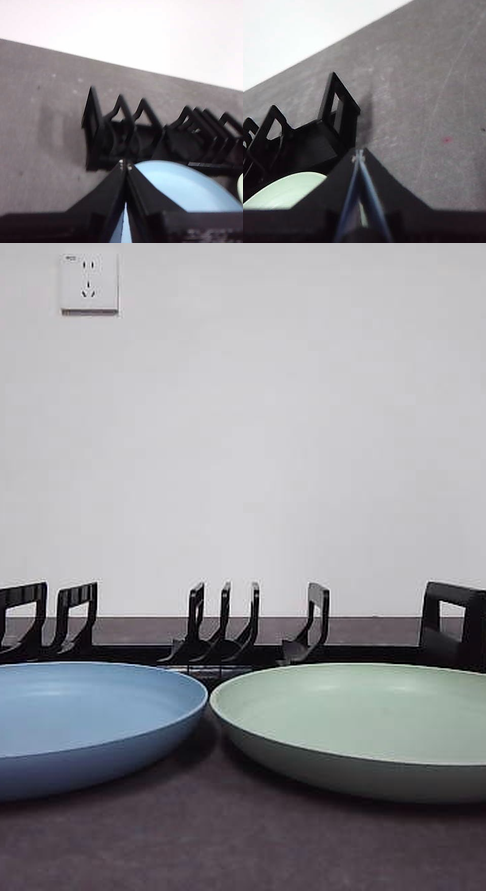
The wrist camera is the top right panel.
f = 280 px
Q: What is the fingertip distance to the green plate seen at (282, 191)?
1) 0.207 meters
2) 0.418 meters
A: 1) 0.207 meters
